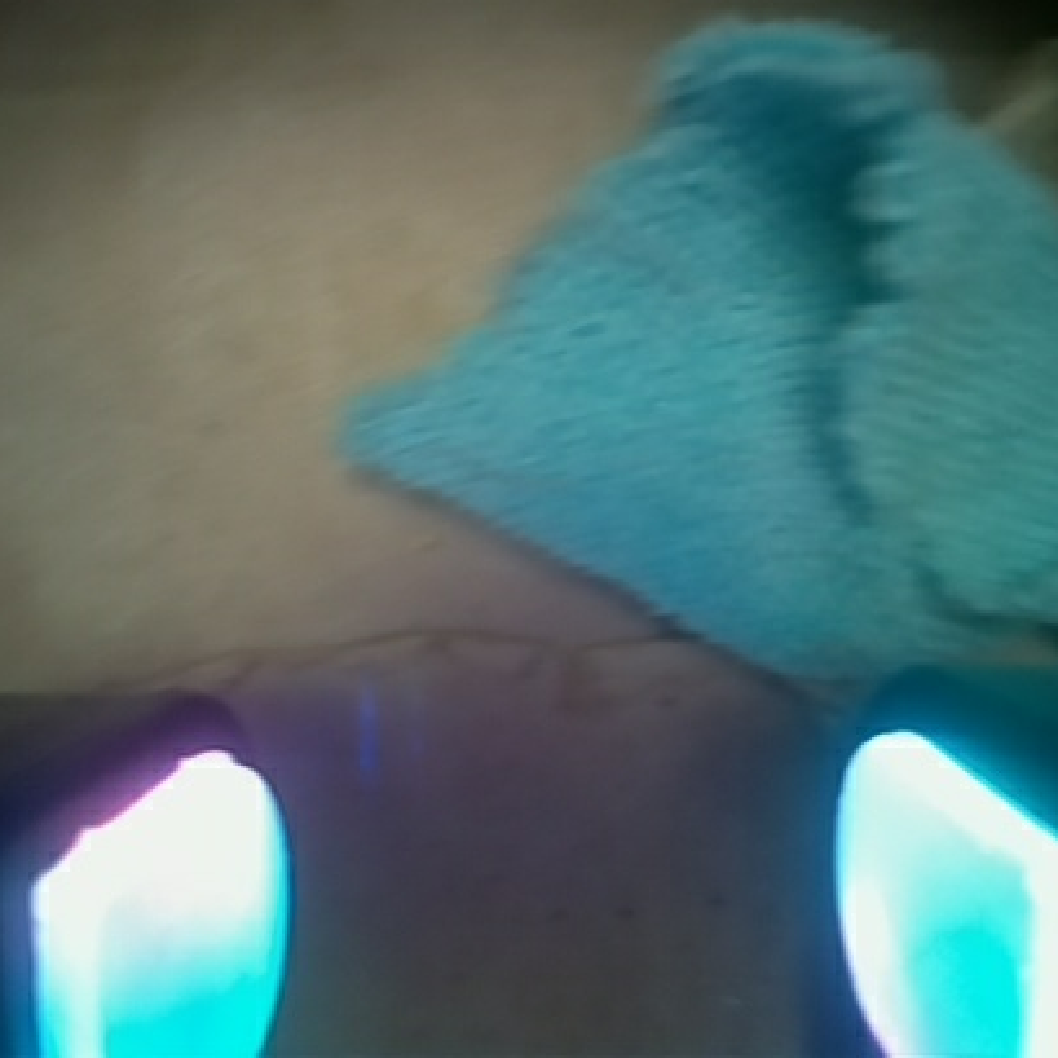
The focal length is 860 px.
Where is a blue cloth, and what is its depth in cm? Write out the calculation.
Location: (816, 384)
Endpoints: (797, 673), (1039, 190)
Apparent size = sqrt((1039 - 797)^2 + (673 - 190)^2) = 540 px
Real size ≈ 4.9 cm
Depth = focal length * real size / apparent size = 860 * 4.9 / 540 = 7.8 cm
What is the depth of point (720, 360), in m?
0.073
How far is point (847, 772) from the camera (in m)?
0.089
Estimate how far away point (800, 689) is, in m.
0.091
